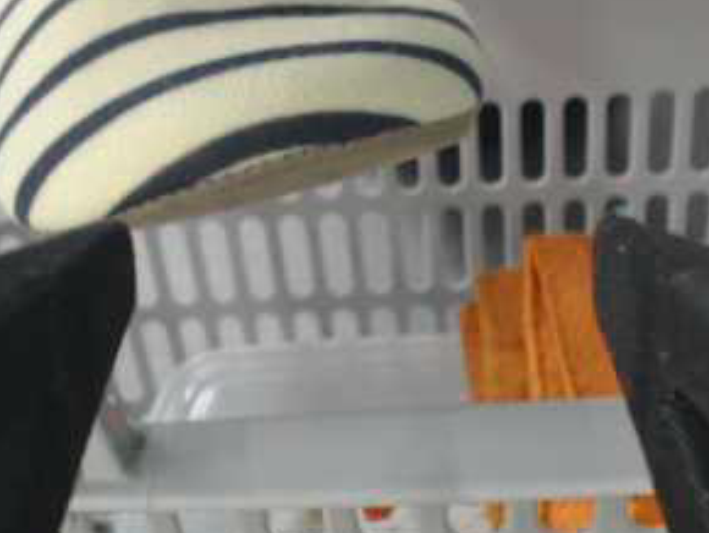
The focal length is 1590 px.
Tell me the distance from the viewpoint to pixel column 289, row 121. [cm] No need to be exact.
Roughly 21cm from the viewpoint.
Tell me how far into the scene pixel column 143, row 81 sits, measured from the camera. [cm] No need to be exact.
About 22cm from the camera.
What depth would a depth sensor at the camera report for the slipper located at column 226, row 40? [cm] No need to be exact.
I'd estimate 22cm.
From this vantage point, how far off is pixel column 695, row 162? [cm] No need to be exact.
49cm, roughly.
Give me the difference in range between pixel column 389, row 323 and pixel column 262, row 37, the first being farther. [cm] No need to be exact.
30cm.
How far does pixel column 272, row 145 lie from the point of view of this shot? [cm] No need to be exact.
21cm.
What's the length of the vector from pixel column 143, row 81 to pixel column 272, row 145? [cm] No need to be exact.
approx 2cm
